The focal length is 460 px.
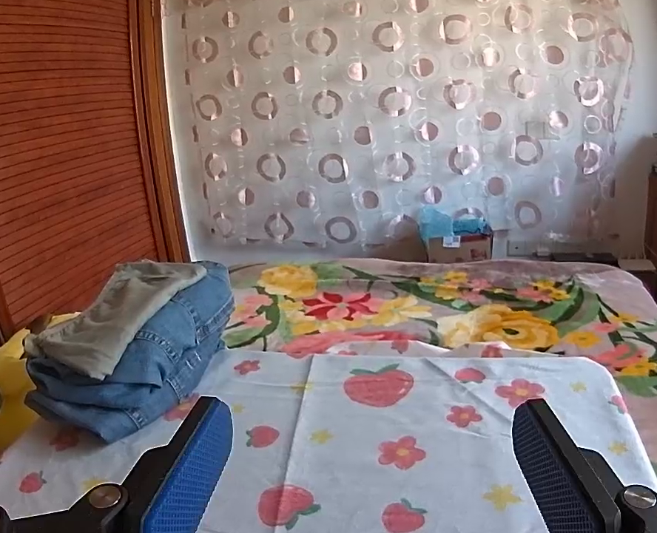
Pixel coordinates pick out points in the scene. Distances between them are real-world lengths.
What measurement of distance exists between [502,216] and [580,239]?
40.9 cm

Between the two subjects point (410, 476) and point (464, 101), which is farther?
point (464, 101)

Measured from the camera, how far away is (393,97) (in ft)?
6.762

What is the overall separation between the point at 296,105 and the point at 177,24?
0.856 m

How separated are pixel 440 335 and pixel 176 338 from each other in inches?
28.30

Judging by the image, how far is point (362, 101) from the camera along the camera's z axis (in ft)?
6.902

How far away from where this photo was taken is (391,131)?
2.115 meters

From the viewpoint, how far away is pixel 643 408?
2.401 ft

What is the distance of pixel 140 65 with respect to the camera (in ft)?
4.408

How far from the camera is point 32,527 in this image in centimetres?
6.8

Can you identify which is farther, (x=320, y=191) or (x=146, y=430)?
(x=320, y=191)

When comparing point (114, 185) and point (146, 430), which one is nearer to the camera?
point (146, 430)

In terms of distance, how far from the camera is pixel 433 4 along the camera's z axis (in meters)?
1.867

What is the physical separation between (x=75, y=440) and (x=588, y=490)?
0.532m

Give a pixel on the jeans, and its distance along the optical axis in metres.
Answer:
(155, 367), 0.504 metres

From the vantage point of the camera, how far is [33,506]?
34.6 centimetres

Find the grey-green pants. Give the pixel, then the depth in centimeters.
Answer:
(118, 318), 51.1 centimeters

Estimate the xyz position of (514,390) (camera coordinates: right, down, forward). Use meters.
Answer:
(0.200, 0.134, 0.462)

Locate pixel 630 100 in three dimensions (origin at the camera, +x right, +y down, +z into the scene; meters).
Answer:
(1.390, -0.814, 1.747)
